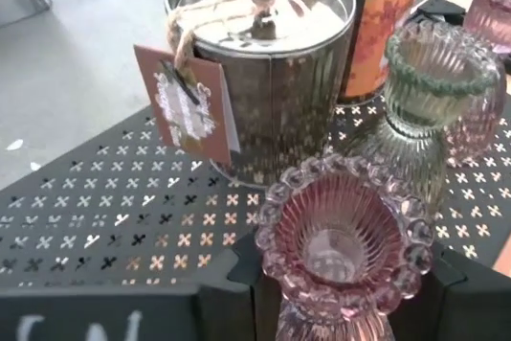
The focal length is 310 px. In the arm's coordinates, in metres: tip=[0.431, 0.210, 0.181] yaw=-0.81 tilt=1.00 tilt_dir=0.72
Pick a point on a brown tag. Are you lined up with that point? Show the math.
Brown tag: pixel (187, 97)
Spot straight below the gripper: (329, 225)
Offset right in the picture ≈ -0.055 m
Offset up in the picture ≈ 0.043 m
Picture right, in the arm's axes = (cos(yaw), sin(yaw)) = (cos(-0.81), sin(-0.81)) = (0.689, -0.724)
Picture up, in the arm's axes = (-sin(yaw), cos(yaw)) = (0.724, 0.689)
Move = offset right · picture right + offset up · picture up = -0.055 · (0.689, -0.724) + 0.043 · (0.724, 0.689) = (-0.007, 0.069) m
Target = tip + move = (0.431, 0.210) + (-0.007, 0.069) = (0.424, 0.279) m
Distance to move = √((-0.007)² + 0.069²) = 0.069 m
Lined up (within 0.02 m)? 0.069 ≥ 0.02, so no
